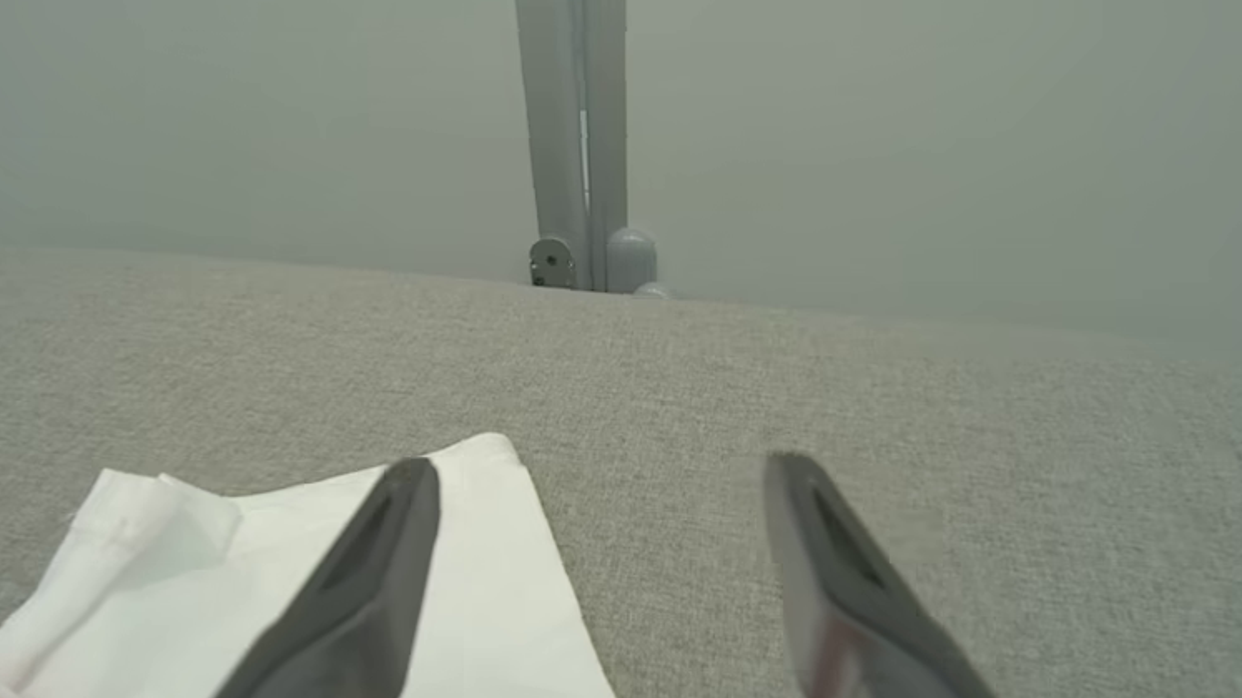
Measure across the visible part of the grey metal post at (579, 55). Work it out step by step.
Real size ≈ 7.2 cm
Edge pixels: (521, 59), (625, 52)
Size in the image = √((625 − 521)² + (59 − 52)²) = 104 px
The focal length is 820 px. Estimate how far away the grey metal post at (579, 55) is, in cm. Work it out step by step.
Depth = focal length × real size / size in the image = 820 × 7.2 / 104 = 56.8 cm
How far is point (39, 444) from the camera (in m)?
0.264
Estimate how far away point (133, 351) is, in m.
0.310
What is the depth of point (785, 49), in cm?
52.8
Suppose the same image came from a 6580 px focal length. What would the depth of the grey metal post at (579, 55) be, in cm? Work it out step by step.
Depth = focal length × real size / size in the image = 6580 × 7.2 / 104 = 455.5 cm
